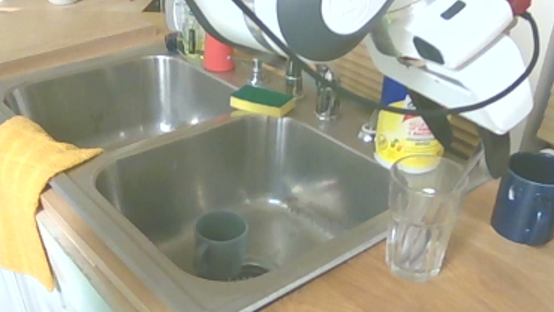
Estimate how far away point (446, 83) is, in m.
0.514
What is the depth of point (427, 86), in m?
0.554
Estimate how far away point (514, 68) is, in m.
0.459
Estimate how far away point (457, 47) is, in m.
0.443
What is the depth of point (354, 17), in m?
0.411
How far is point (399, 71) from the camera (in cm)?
59.0
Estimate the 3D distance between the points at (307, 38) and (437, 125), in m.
0.278
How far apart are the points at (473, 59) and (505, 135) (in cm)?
12.0
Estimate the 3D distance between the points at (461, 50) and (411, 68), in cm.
11.7
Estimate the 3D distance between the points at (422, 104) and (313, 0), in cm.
26.1
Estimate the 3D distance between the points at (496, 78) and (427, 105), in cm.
16.2
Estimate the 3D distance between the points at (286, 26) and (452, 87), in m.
0.182
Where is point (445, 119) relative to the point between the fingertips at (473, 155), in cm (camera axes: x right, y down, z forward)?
-2.6, -4.1, 1.3
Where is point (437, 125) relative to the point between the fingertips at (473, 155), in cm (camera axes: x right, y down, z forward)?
-3.4, -3.4, 1.3
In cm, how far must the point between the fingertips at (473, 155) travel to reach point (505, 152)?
6.0
